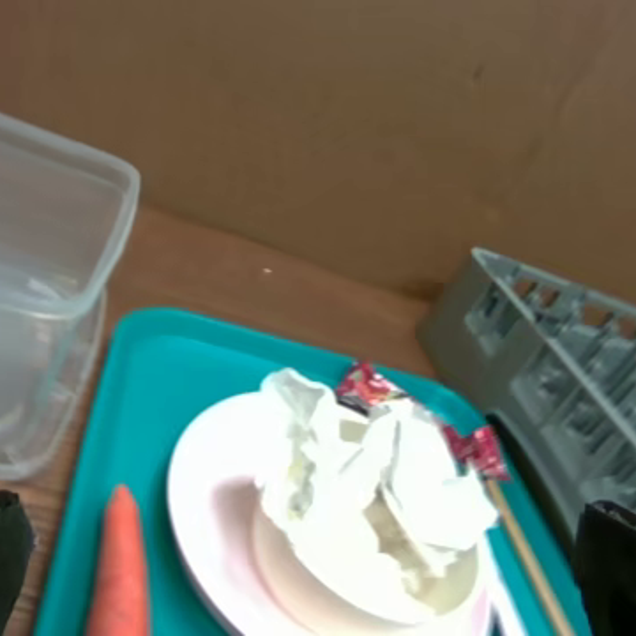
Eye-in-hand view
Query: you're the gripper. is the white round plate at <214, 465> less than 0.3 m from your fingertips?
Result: Yep
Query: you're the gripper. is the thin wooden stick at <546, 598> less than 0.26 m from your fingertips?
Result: Nope
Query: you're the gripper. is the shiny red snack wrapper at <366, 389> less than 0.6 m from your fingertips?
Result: Yep
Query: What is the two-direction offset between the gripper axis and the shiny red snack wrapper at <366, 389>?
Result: Right by 0.045 m, then down by 0.158 m
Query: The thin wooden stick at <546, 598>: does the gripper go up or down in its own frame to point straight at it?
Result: Down
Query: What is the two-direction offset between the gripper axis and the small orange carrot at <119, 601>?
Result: Left by 0.071 m, then down by 0.123 m
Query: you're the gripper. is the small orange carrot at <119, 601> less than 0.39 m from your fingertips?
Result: Yep
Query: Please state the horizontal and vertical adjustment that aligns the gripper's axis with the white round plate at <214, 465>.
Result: Left by 0.049 m, then down by 0.138 m
